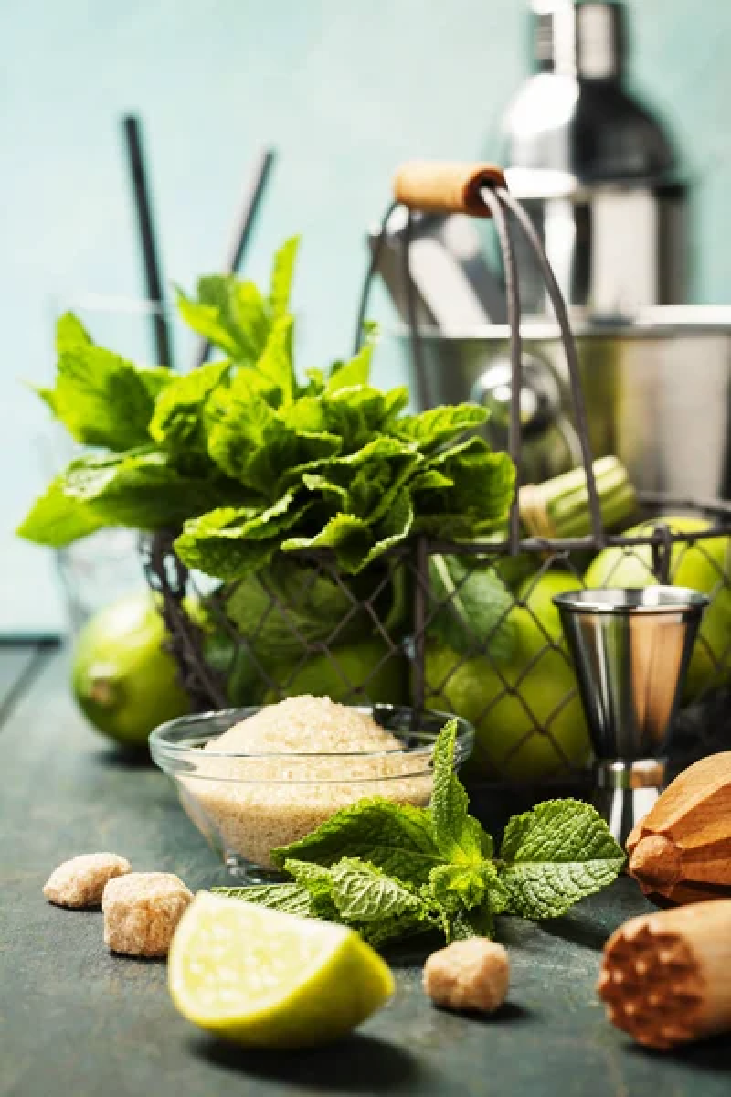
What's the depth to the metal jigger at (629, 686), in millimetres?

Approximately 667 mm.

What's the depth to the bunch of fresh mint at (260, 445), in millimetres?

Approximately 705 mm.

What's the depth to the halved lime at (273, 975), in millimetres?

Approximately 560 mm.

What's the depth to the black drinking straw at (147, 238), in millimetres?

Approximately 904 mm.

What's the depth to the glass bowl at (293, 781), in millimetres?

Approximately 652 mm.

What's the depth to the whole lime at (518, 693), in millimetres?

Approximately 722 mm.

